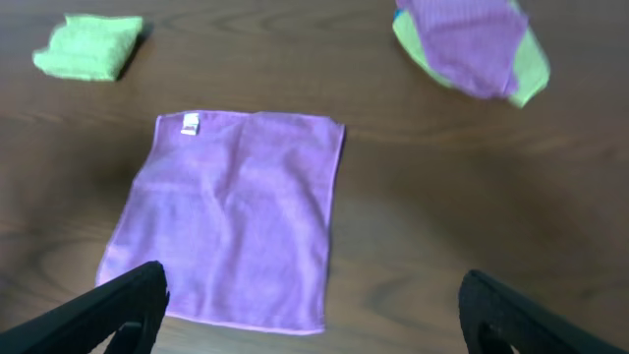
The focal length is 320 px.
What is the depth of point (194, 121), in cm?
48.6
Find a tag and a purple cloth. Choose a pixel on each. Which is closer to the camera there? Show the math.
Tag: at (191, 117), depth: about 48.8 cm
Purple cloth: at (226, 214), depth: about 41.6 cm
Depths: 41.6 < 48.8
Closer: purple cloth
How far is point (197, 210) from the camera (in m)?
0.427
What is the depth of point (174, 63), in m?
0.565
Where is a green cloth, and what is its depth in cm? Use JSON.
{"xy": [85, 53], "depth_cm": 56.0}
